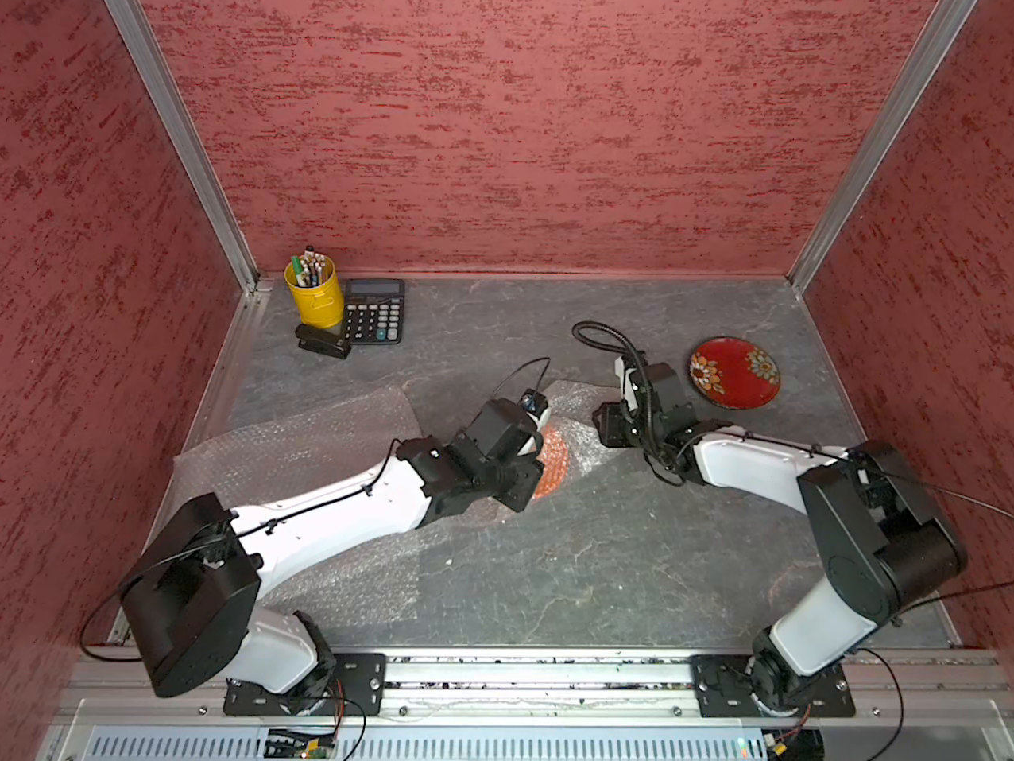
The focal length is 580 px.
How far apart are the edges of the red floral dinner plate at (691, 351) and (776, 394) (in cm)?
16.3
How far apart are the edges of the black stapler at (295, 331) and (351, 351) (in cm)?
11.6
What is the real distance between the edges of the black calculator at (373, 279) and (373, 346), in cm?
14.9
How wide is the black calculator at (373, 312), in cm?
12.8
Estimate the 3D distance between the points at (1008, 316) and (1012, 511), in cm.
25.7
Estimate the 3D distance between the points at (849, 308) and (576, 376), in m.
0.547
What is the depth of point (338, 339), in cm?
109.5
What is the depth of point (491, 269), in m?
1.271
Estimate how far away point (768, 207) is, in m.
1.124
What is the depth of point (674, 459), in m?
0.704
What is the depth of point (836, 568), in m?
0.500
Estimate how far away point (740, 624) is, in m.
0.814
